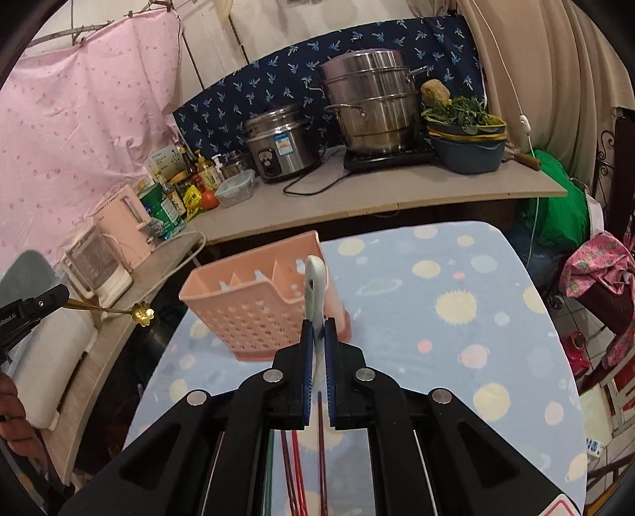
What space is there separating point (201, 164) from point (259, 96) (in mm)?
399

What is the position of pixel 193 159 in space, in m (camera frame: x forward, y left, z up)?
(1.026, 0.625, 0.535)

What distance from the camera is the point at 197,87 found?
3.015 feet

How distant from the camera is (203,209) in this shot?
91.3 centimetres

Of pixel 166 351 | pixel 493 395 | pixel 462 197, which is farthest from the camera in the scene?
pixel 462 197

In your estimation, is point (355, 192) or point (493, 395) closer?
point (493, 395)

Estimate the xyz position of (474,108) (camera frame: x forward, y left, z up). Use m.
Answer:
(0.406, -0.371, 0.377)

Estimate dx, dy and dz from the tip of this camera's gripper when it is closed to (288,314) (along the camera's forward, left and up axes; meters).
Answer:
(0.148, 0.036, -0.019)

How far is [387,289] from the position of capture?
0.372 m

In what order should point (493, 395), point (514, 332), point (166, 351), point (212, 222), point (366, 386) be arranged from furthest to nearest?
point (212, 222), point (166, 351), point (514, 332), point (493, 395), point (366, 386)

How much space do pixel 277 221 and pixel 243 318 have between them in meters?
0.365

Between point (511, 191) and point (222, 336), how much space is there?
652mm

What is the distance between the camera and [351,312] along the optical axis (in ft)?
1.180

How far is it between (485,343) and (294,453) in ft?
0.859

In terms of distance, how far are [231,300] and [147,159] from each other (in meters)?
1.080

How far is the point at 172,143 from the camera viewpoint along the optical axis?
3.333 ft

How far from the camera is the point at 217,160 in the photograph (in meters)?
1.046

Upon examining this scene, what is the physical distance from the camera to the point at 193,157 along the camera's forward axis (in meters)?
1.060

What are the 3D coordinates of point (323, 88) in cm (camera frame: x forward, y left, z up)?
(61.4, -1.3, 54.9)

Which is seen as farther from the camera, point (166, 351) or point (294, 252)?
point (166, 351)

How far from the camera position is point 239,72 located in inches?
30.94

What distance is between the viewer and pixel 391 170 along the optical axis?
2.174ft

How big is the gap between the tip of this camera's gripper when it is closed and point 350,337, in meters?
0.209

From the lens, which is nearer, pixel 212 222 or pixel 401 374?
pixel 401 374

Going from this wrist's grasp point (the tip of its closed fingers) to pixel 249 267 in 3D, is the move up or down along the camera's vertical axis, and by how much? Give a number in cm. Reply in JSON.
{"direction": "up", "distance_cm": 3.5}

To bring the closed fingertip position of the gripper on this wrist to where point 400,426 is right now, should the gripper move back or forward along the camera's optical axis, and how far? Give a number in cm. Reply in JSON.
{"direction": "back", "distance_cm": 8.0}

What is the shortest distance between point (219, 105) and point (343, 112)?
70.4cm
